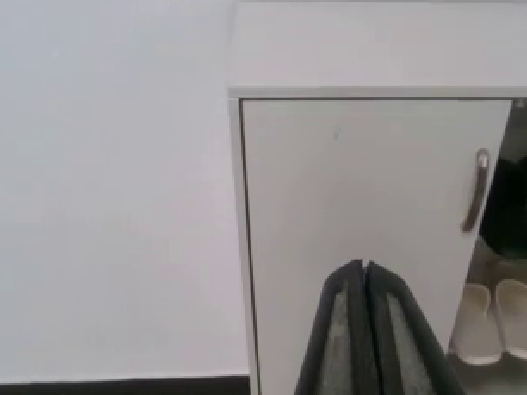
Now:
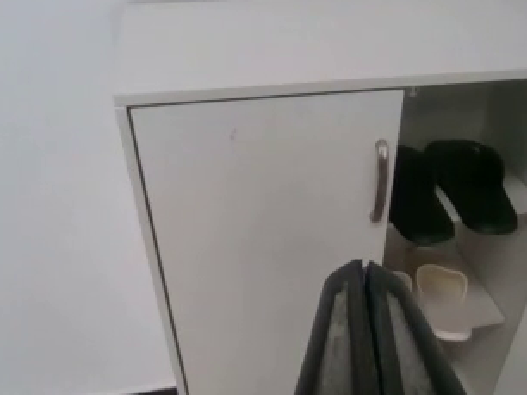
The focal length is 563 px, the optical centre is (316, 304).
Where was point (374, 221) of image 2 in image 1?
[464, 231]
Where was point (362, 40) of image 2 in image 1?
[472, 47]
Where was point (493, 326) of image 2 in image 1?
out of view
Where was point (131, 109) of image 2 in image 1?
[243, 101]
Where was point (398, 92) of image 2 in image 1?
[506, 102]
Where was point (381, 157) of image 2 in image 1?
[480, 167]
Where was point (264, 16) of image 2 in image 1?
[374, 18]
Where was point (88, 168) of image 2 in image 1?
[186, 155]
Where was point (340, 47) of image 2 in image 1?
[449, 53]
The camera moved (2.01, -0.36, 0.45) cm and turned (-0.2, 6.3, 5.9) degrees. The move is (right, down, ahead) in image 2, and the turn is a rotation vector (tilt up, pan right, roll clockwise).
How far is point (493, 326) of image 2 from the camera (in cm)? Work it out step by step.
In image 1: out of view, so can't triangulate
Depth by eye: about 90.8 cm
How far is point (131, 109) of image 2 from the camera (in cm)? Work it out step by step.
In image 1: (243, 101)
Lens distortion: small
Without the rotation = (243, 101) rotated by (0.2, -6.3, -5.9) degrees = (158, 106)
Disparity in x = 158 - 131 = 27 px
Pixels from centre = 158 - 316 = -158 px
Depth = (focal length * move right - pixels from centre * move ahead) / disparity = (563 * 2.01 - (-158) * 0.45) / 27 = (1131.63 - (-71.1)) / 27 = 1202.73 / 27 = 44.5 cm
